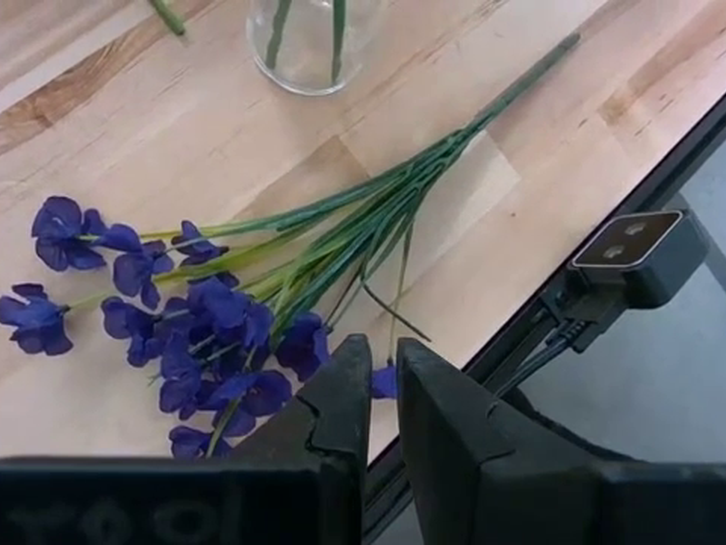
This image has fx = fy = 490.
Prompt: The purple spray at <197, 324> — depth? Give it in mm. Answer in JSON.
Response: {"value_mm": 172}

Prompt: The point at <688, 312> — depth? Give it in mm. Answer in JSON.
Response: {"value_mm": 1389}

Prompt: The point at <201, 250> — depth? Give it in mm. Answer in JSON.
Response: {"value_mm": 202}

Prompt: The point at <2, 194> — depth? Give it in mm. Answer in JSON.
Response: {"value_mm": 198}

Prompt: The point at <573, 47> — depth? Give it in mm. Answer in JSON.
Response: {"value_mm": 292}

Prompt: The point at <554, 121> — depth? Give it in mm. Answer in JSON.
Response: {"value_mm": 284}

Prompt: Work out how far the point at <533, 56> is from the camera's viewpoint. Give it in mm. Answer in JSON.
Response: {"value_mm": 283}

